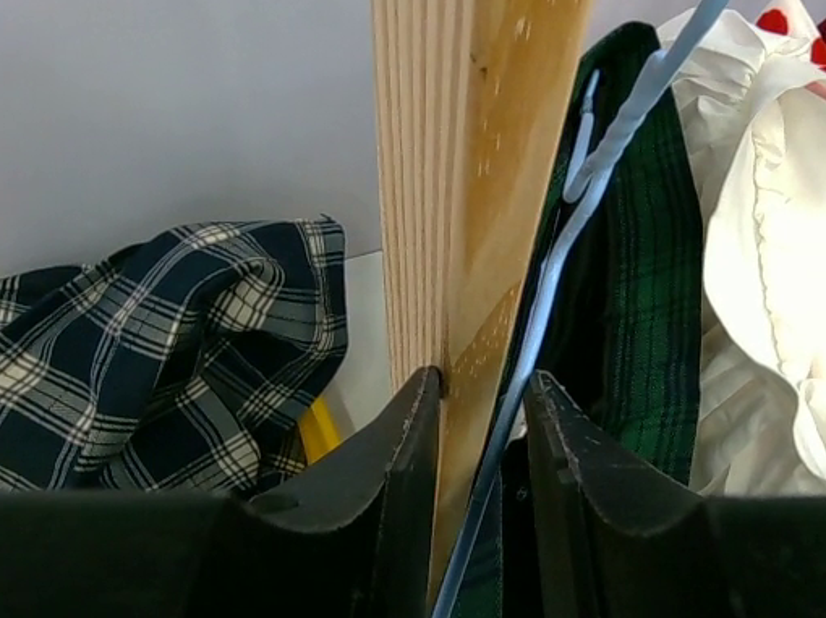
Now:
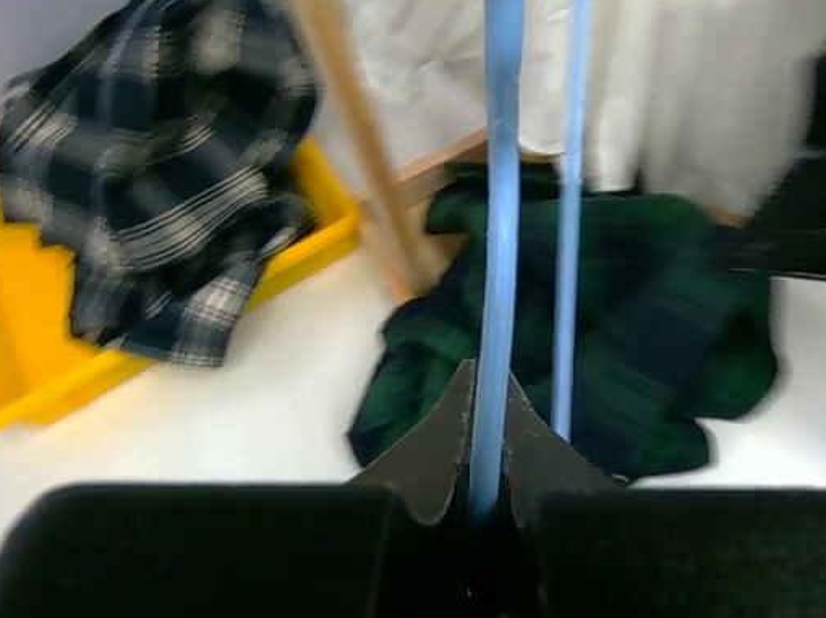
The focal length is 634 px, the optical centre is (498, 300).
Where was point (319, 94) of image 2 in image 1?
[344, 355]
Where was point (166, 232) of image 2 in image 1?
hidden
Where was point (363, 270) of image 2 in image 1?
hidden
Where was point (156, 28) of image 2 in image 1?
[180, 307]
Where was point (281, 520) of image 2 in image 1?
on the gripper
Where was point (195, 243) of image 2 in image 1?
hidden
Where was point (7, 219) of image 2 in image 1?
out of view
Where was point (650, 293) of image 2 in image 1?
out of view
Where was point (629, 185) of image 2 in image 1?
hidden
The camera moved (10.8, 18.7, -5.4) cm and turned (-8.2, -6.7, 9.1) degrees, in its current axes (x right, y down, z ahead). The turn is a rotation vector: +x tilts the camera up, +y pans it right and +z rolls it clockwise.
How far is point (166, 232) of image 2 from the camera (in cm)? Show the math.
Match in image 1: hidden, so can't triangulate
Estimated depth ≈ 54.3 cm
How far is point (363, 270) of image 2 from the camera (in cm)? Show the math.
Match in image 1: hidden, so can't triangulate
Estimated depth ≈ 63.6 cm
